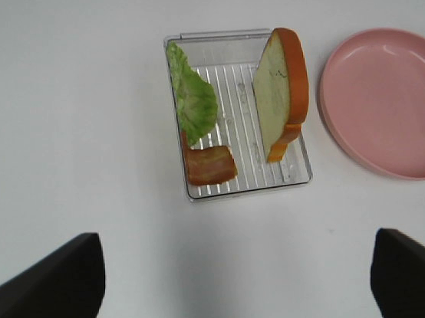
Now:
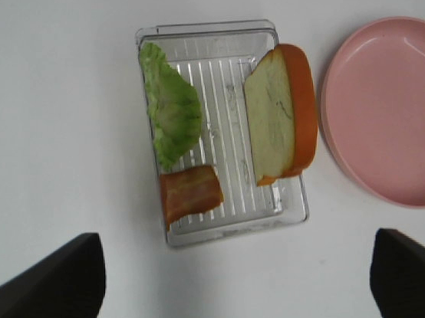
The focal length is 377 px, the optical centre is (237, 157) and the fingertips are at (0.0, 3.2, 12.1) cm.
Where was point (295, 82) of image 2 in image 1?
[288, 47]
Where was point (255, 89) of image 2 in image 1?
[261, 77]
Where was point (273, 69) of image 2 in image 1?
[272, 49]
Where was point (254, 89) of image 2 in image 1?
[260, 78]
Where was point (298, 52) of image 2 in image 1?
[290, 30]
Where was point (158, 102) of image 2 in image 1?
[181, 93]
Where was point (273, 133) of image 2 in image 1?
[275, 102]
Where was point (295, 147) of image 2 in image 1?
[291, 99]
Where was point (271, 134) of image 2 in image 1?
[273, 104]
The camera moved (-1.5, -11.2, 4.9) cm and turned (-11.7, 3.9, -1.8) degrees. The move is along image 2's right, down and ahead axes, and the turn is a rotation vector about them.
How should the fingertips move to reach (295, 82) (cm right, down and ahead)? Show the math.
Match in image 1: (288, 47)
Lens distortion: small
Without the rotation = (288, 47) rotated by (11.7, -3.9, 1.8) degrees = (270, -40)
Parallax in y = -40 − 82 = -122 px
Pixels from centre = -40 − 157 = -197 px
Depth = (focal length × move down − pixels from centre × move ahead) / parallax = (377 × (-11.2) − (-197) × 4.9) / (-122) = (-4222.4 − (-965.3)) / (-122) = -3257.1 / (-122) = 26.7 cm
Right of the camera = (x − centre x) × depth / focal length = (295 − 237) × 26.7 / 377 = 4.1 cm
Down from the camera = (y − centre y) × depth / focal length = (82 − 157) × 26.7 / 377 = -5.3 cm
Offset = (right, down, depth) − fingertips = (4.1, -5.3, 26.7) − (0.0, 3.2, 12.1) = (4.1, -8.5, 14.6) cm
If I closed now, would that point be between the fingertips? no
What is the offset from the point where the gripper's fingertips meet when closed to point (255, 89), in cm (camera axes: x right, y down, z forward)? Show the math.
Match in image 1: (261, 77)
Lens distortion: small
Without the rotation = (261, 77) rotated by (11.7, -3.9, 1.8) degrees = (240, -8)
Parallax in y = -8 − 89 = -97 px
Pixels from centre = -8 − 157 = -165 px
Depth = (focal length × move down − pixels from centre × move ahead) / parallax = (377 × (-11.2) − (-165) × 4.9) / (-97) = (-4222.4 − (-808.5)) / (-97) = -3413.9 / (-97) = 35.2 cm
Right of the camera = (x − centre x) × depth / focal length = (255 − 237) × 35.2 / 377 = 1.7 cm
Down from the camera = (y − centre y) × depth / focal length = (89 − 157) × 35.2 / 377 = -6.3 cm
Offset = (right, down, depth) − fingertips = (1.7, -6.3, 35.2) − (0.0, 3.2, 12.1) = (1.7, -9.5, 23.1) cm
If I closed now, would that point be between the fingertips? no
